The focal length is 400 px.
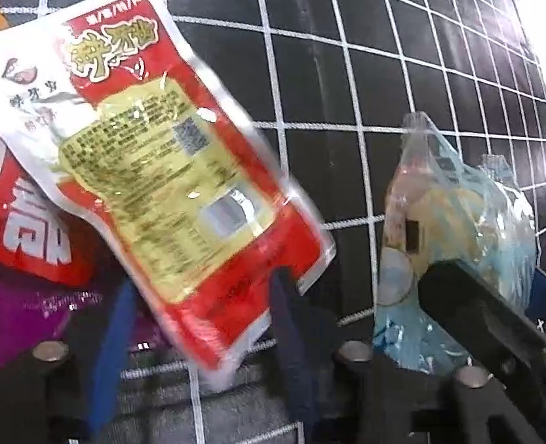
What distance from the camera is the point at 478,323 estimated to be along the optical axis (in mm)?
95

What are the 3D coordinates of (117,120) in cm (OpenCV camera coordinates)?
(-5.1, -3.3, 12.3)

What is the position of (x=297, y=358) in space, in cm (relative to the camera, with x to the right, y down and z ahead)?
(0.6, 3.0, 8.5)

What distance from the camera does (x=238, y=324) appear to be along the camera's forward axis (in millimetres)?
135

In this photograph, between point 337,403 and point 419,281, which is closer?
point 337,403

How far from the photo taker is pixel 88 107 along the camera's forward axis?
0.117m

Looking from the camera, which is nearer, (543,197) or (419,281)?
(419,281)

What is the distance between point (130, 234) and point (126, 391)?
59 mm

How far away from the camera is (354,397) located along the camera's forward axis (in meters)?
0.074

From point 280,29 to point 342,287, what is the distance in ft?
0.403

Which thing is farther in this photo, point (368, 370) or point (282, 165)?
point (282, 165)

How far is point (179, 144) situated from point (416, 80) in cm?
16.3

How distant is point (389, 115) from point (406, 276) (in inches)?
4.83

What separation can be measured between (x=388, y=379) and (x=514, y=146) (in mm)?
313

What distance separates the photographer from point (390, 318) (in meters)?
0.117

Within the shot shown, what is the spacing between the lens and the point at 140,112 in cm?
12.8

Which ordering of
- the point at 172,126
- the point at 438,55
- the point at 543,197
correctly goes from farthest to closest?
1. the point at 543,197
2. the point at 438,55
3. the point at 172,126

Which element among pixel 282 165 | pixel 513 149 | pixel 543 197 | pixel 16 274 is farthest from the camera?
pixel 543 197

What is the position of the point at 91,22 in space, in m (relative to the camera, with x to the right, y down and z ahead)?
(-0.064, -0.072, 0.122)

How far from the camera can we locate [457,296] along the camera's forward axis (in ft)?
0.333

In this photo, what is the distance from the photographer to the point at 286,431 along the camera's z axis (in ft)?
0.547

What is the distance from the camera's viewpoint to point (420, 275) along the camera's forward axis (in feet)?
0.357

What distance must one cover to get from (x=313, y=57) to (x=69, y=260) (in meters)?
0.141
